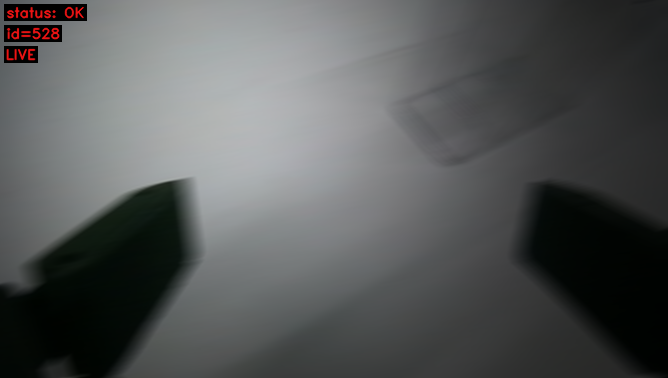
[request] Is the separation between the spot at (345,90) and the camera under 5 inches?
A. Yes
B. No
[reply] B
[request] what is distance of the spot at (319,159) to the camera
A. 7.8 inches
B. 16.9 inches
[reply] A
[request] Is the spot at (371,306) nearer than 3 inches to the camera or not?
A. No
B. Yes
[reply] A
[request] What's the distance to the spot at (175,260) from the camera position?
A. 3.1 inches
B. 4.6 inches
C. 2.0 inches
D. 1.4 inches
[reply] A
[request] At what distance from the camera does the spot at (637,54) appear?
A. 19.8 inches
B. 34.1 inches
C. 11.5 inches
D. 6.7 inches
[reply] C
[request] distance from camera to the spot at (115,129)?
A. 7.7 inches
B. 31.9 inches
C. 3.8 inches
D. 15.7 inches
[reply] A
